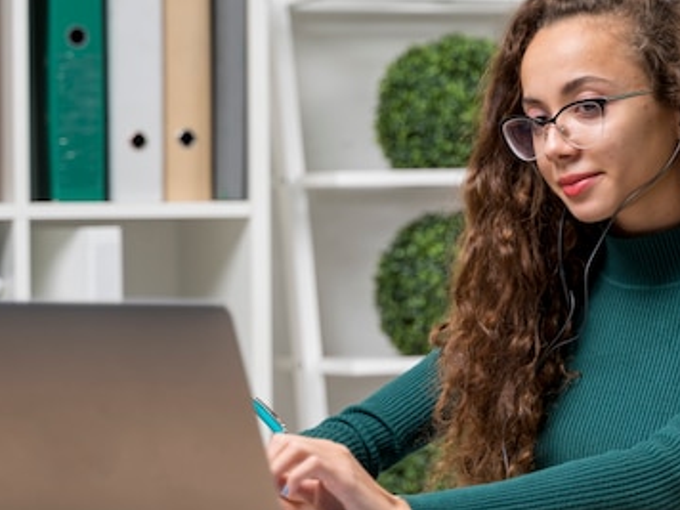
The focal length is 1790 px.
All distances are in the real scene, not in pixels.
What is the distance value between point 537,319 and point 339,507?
1.94ft

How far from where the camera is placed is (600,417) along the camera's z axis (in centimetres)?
175

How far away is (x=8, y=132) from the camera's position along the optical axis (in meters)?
2.51

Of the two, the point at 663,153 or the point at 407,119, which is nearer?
the point at 663,153

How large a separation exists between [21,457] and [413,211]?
6.33 ft

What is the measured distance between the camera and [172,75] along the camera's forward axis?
8.48 feet

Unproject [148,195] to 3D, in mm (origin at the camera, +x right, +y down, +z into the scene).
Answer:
(-276, -86, 2590)

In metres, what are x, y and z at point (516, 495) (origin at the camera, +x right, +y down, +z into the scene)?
(0.14, 0.19, 1.38)

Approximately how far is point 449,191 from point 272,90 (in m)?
0.35

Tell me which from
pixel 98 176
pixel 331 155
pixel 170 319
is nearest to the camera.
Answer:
pixel 170 319

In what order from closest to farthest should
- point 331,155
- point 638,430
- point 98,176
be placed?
point 638,430
point 98,176
point 331,155

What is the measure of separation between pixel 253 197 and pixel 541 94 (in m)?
0.94

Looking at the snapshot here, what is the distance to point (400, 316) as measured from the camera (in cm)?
287

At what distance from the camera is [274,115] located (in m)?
2.97

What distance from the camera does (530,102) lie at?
1.76m

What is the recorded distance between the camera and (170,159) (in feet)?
8.54

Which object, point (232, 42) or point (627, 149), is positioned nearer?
point (627, 149)

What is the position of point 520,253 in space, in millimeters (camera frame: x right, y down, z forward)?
(191, -2, 1879)

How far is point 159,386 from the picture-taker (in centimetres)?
109

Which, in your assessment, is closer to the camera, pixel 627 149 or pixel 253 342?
pixel 627 149

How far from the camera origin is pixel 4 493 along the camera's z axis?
1.19 m

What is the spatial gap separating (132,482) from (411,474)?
5.56ft

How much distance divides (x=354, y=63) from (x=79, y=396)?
6.48 ft
